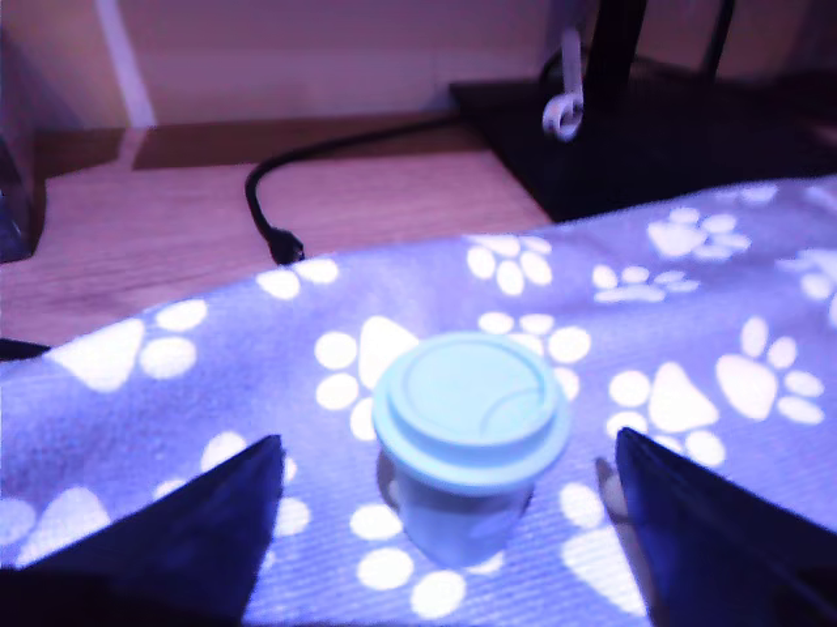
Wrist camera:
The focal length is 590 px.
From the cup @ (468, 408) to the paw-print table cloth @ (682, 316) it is 4 inches.
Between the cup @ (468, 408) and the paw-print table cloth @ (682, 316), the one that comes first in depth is the cup.
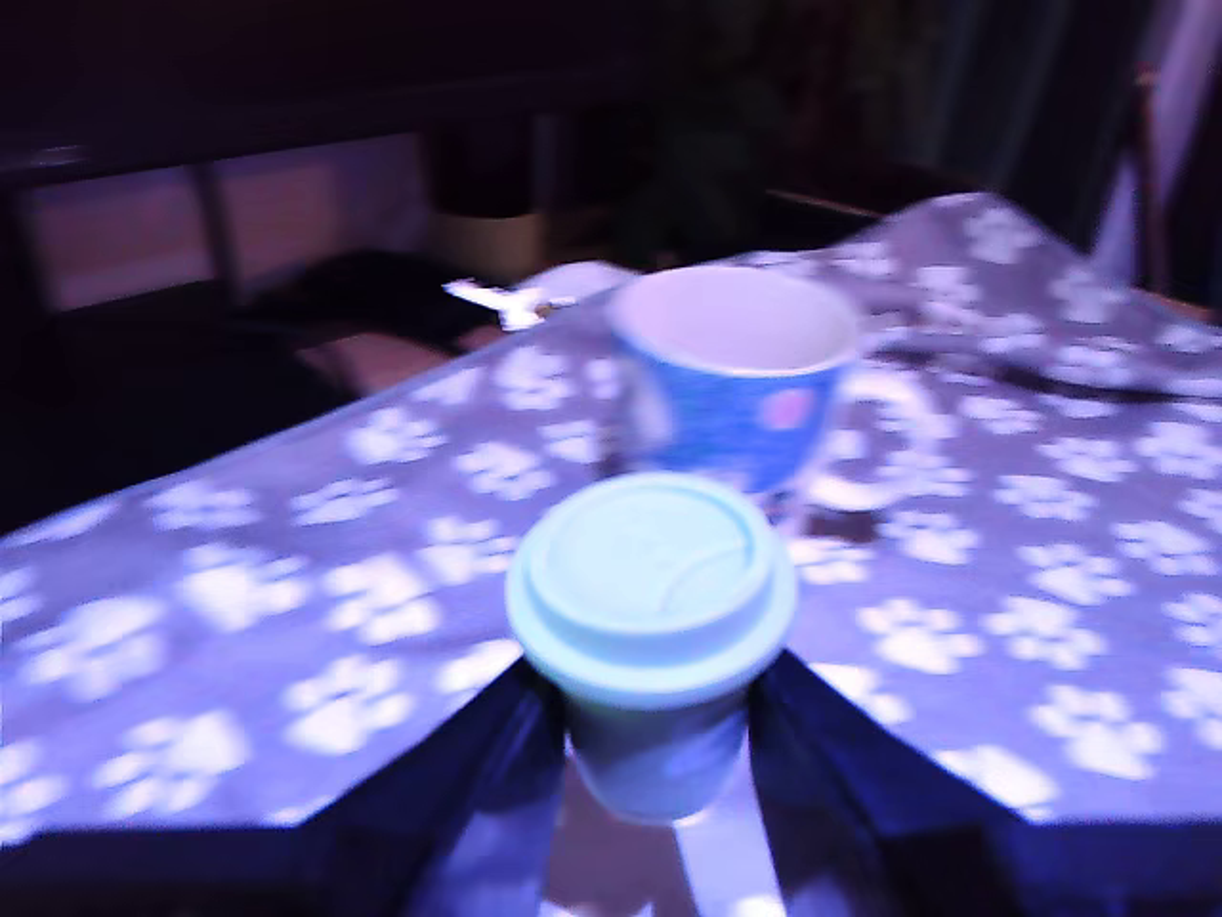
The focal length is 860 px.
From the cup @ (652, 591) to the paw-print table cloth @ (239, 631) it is 7 inches.
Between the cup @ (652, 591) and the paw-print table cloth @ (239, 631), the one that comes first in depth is the cup.
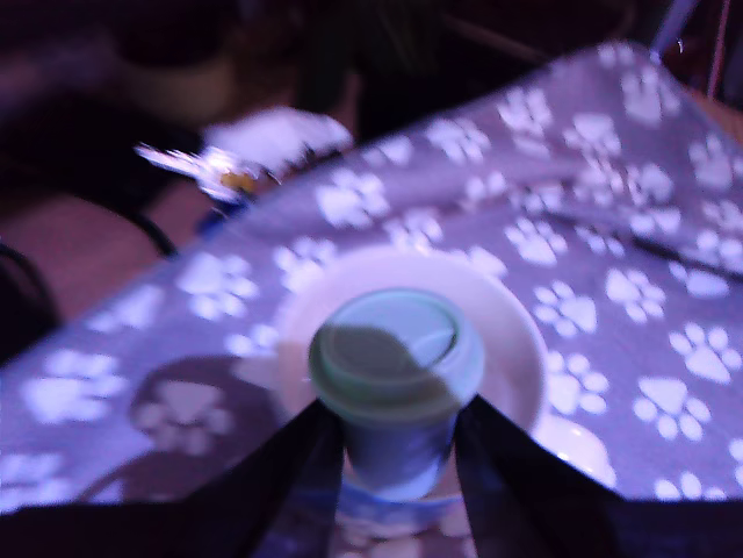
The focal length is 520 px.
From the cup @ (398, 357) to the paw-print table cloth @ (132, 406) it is 6 inches.
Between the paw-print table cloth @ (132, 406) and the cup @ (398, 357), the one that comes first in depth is the cup.
